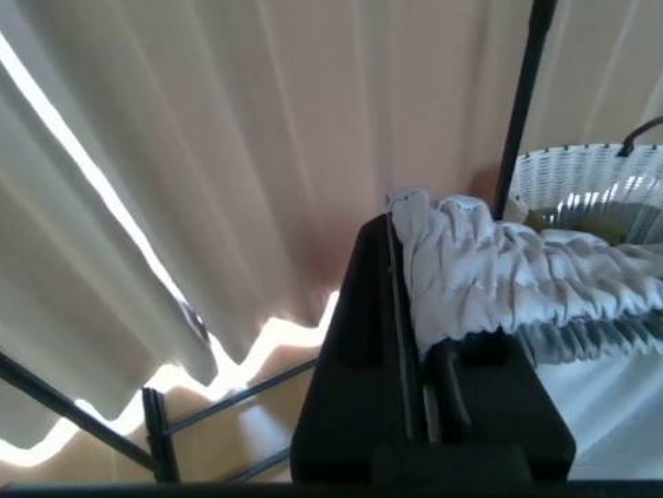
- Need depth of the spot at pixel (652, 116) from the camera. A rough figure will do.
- 109 cm
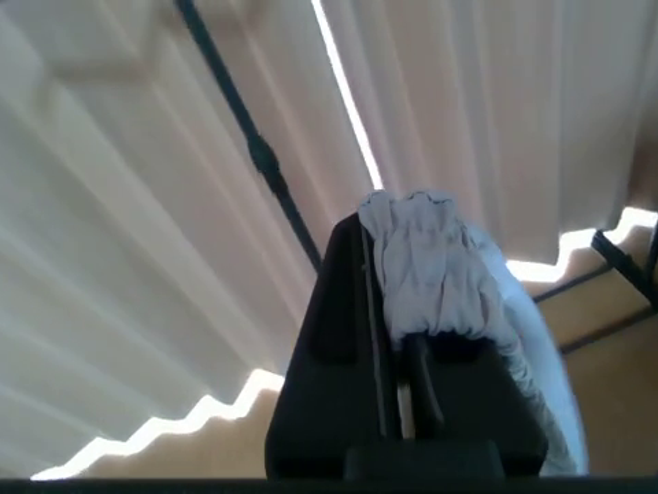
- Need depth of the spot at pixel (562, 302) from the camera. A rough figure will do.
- 121 cm
